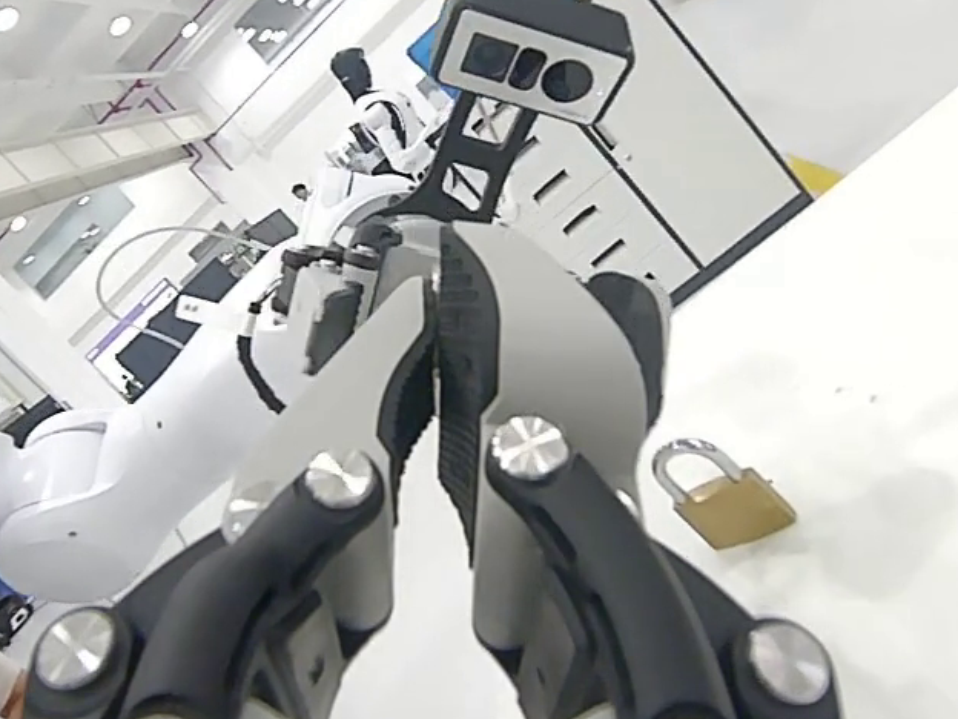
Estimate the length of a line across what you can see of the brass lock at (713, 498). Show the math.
True span ≈ 3.9 cm
Edges: (688, 524), (744, 467)
Span in pixels = sqrt((744 - 688)^2 + (524 - 467)^2) = 80 px
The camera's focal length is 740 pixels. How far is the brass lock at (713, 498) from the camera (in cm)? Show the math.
Depth = focal length * true span / span in pixels = 740 * 3.9 / 80 = 36.1 cm
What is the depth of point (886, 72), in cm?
243.8
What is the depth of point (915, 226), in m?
0.418
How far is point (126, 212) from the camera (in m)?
6.208
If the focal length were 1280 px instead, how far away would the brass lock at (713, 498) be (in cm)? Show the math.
Depth = focal length * true span / span in pixels = 1280 * 3.9 / 80 = 62.4 cm
